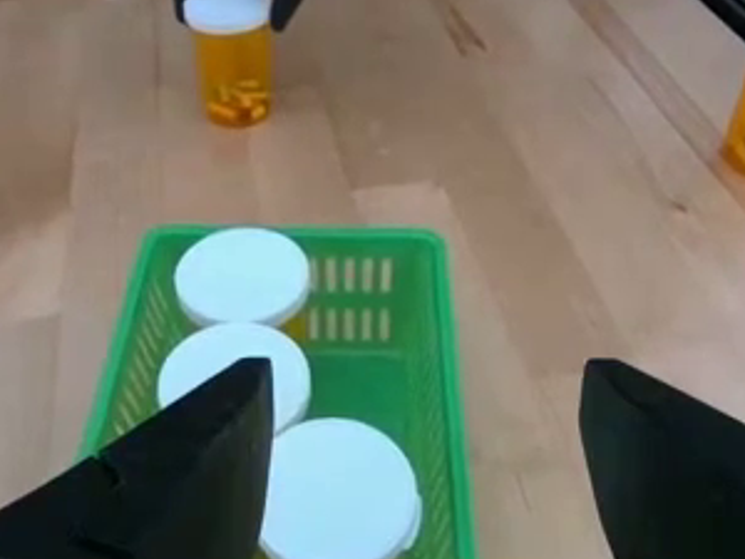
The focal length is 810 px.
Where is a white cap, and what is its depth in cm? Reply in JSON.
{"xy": [338, 530], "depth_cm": 20.6}
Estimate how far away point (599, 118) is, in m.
0.459
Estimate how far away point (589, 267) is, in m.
0.371
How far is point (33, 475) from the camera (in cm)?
29.3
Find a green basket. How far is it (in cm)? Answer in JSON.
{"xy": [383, 339], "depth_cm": 33.2}
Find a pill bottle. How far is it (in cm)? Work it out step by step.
Position in the image: (239, 274)
Opposite edges: (175, 268), (310, 288)
Size in pixels = sqrt((310 - 175)^2 + (288 - 268)^2) = 136 px
Physical size ≈ 4.7 cm
Depth = focal length * physical size / size in pixels = 810 * 4.7 / 136 = 28.0 cm
